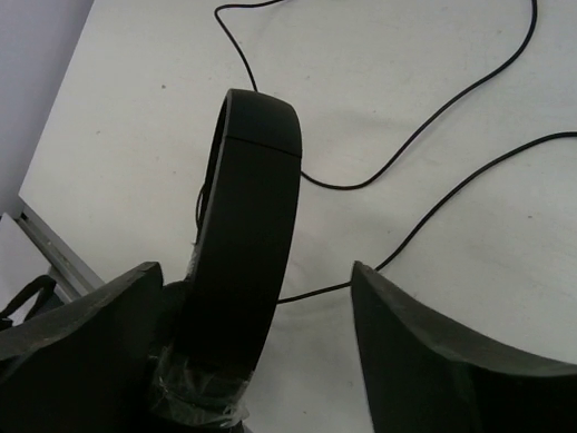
### depth from camera for the spot at (205, 404)
Tell me briefly.
Roughly 11.9 cm from the viewpoint.

### Out of the spot at (481, 58) and the spot at (282, 170), which is closer in? Tell me briefly.
The spot at (282, 170) sits closer.

### I'd like the distance from the camera to the spot at (510, 214). Tell me briefly.
Looks like 23.0 cm.

